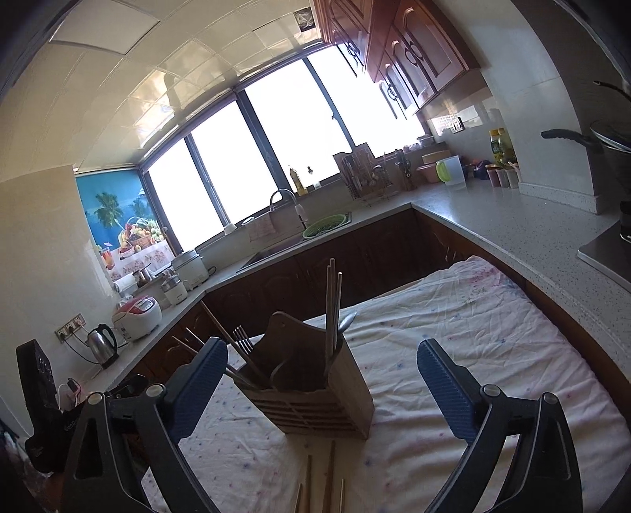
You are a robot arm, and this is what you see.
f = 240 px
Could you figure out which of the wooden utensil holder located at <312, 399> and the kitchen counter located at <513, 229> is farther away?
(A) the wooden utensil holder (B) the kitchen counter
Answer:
(B) the kitchen counter
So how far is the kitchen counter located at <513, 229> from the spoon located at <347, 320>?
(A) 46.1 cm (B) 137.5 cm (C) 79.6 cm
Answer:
(A) 46.1 cm
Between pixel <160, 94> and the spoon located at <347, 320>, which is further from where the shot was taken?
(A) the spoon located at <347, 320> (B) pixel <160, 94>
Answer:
(B) pixel <160, 94>
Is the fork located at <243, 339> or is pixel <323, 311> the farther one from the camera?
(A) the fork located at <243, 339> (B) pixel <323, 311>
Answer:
(B) pixel <323, 311>
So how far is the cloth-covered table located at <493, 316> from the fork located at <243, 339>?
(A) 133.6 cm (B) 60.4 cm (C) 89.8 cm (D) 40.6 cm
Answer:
(D) 40.6 cm
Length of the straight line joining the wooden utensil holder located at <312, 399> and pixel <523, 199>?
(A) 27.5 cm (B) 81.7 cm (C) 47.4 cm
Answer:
(B) 81.7 cm
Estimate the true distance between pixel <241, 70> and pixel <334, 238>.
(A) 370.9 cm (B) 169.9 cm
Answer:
(B) 169.9 cm
